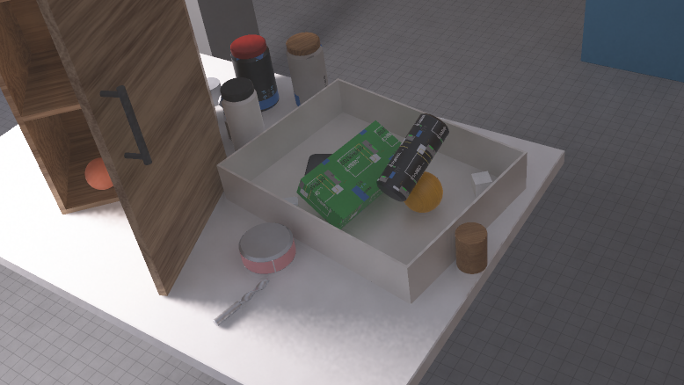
Is the camera more than 2 ft away from the spot at pixel (363,171)? Yes.
Say which is nearer to the lens: the spot at pixel (215,103) or the spot at pixel (458,192). spot at pixel (458,192)
distance camera the ball located at (98,175)
Report lengths in feet. 4.4
Determine the distance from the jar located at (242,111) to the ball located at (98,175). Report lengths in feet. 0.9
What's the depth to the jar located at (242,111) (feet)? 4.3
